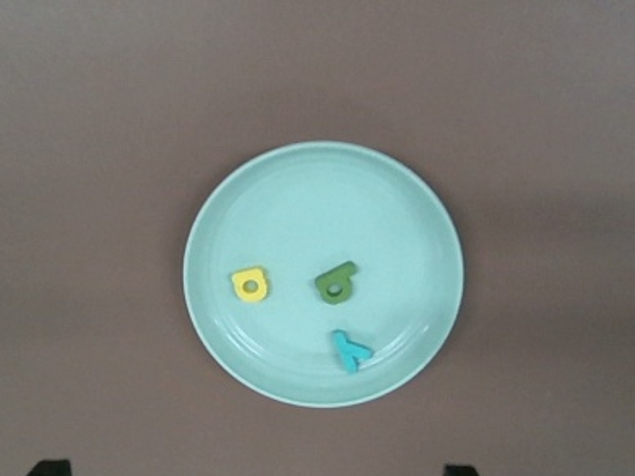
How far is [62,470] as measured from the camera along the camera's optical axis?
0.142m

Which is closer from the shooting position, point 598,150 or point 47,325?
point 598,150

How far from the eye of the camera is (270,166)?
0.436 meters

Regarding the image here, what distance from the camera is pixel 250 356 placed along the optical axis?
0.477 meters

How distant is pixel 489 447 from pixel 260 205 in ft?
0.877

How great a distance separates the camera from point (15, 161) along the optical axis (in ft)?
1.502

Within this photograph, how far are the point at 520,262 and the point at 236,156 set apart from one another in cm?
22.1

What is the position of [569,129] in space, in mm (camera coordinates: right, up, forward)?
(174, 75, 437)

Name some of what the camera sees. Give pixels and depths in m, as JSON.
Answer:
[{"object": "yellow letter", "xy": [249, 285], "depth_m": 0.469}]

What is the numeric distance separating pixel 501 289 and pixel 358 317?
108mm

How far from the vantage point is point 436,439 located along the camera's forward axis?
19.81 inches

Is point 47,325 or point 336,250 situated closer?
point 336,250

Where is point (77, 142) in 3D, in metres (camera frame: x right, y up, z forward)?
(-0.174, 0.069, 0.452)

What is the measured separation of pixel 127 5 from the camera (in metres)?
0.427

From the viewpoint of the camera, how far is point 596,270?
463 millimetres

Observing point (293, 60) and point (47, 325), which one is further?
point (47, 325)

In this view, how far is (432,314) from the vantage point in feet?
1.516

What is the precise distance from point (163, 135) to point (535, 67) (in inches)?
10.29
